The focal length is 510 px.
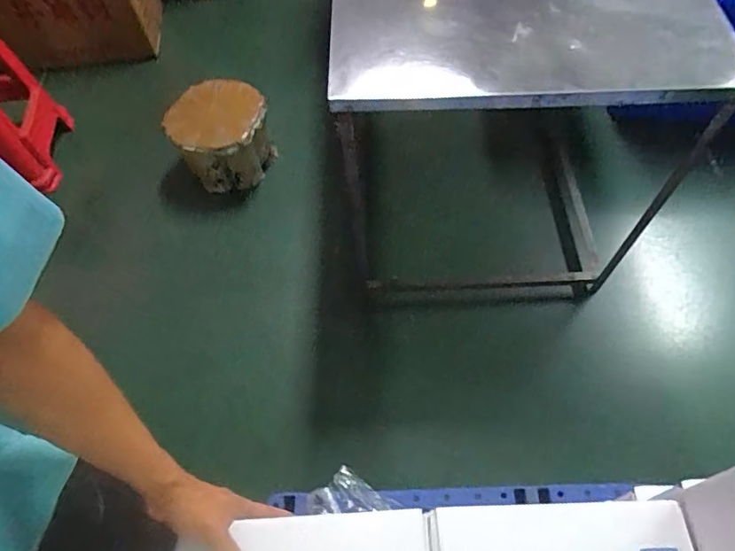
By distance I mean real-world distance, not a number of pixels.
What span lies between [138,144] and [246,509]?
5.443 feet

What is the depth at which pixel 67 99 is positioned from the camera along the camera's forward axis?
5.880 feet

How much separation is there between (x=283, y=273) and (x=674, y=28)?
45.82 inches

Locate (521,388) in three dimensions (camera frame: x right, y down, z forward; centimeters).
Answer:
(41.9, 30.7, 139.8)

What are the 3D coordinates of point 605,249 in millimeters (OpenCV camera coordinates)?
(828, -91, 1787)

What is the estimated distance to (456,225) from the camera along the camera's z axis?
1.50 m

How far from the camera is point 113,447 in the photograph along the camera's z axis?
45.1 cm

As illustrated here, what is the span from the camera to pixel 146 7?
5.647 feet

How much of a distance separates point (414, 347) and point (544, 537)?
37.58 inches

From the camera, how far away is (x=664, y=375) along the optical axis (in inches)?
52.50

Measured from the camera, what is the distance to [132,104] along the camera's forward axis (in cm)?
187.3

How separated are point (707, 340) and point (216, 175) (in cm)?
142.3

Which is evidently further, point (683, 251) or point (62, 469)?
point (683, 251)

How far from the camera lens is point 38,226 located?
0.37 meters

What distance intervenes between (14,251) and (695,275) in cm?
156.3

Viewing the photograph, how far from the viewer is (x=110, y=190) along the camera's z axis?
5.789 ft

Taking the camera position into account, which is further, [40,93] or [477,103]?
[40,93]

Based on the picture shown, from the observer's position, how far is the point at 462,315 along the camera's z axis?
1412mm

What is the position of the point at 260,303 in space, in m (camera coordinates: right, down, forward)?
(-0.334, 0.087, 1.602)

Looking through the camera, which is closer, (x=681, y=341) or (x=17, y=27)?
(x=681, y=341)

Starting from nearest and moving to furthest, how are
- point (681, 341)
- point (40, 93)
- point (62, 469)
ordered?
point (62, 469) → point (681, 341) → point (40, 93)

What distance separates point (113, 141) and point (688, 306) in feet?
6.20

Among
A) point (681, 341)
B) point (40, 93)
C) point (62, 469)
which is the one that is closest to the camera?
point (62, 469)
